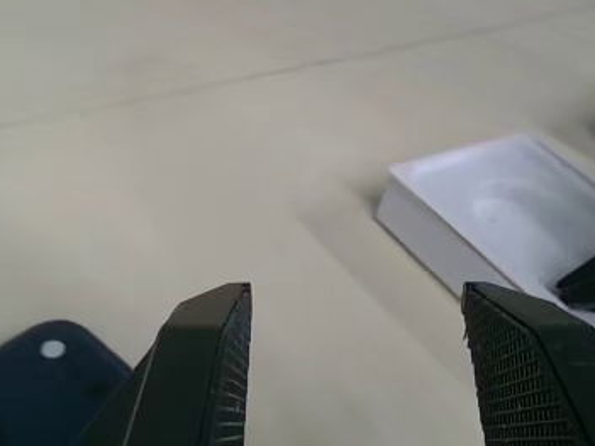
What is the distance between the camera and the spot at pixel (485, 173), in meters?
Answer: 0.288
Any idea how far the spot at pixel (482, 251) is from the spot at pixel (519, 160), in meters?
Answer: 0.083
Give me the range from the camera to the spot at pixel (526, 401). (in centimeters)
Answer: 7.7
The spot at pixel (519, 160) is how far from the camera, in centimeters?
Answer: 30.2
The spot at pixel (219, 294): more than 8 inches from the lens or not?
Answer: no
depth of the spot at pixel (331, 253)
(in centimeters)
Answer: 24.4
